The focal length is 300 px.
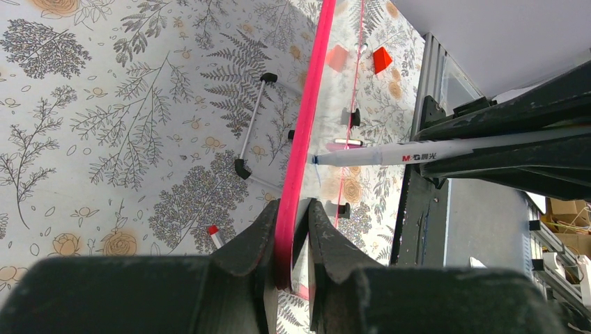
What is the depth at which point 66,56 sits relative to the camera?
0.923 ft

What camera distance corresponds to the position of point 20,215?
236 mm

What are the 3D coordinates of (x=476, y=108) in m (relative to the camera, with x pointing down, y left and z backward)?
(-0.103, -0.298, -0.493)

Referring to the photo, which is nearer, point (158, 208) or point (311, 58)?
point (311, 58)

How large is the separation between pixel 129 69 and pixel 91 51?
3.6 cm

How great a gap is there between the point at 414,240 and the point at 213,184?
1.182 feet

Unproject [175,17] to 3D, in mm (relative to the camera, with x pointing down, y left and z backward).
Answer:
(-183, 145, -357)

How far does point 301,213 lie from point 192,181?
23.7 cm

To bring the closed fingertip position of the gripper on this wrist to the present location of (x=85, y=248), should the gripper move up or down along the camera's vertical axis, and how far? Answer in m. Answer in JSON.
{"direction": "down", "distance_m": 0.048}

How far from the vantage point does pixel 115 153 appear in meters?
0.285

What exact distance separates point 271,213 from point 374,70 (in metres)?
0.520

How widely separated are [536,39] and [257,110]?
73.0cm

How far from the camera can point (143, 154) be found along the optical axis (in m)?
0.299

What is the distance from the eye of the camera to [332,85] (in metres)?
0.154

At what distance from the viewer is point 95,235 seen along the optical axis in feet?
0.853

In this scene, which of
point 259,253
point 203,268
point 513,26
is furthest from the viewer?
point 513,26

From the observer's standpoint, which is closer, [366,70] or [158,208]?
[158,208]

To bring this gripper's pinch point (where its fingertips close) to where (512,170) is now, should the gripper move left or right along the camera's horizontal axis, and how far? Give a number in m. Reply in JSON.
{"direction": "right", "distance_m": 0.104}

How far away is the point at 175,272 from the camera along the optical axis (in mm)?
34

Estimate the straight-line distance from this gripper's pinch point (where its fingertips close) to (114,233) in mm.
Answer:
206

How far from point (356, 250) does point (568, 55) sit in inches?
37.06

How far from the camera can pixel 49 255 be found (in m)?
0.240

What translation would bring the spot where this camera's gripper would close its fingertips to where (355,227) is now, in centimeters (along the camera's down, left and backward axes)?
(6.6, -8.9, -29.3)

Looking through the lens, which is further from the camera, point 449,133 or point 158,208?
point 158,208

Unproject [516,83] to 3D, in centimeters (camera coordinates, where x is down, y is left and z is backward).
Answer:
(-23.7, -60.3, -81.2)

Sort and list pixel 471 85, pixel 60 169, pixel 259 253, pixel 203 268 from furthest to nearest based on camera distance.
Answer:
pixel 471 85
pixel 60 169
pixel 259 253
pixel 203 268

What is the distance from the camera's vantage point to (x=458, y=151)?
0.130m
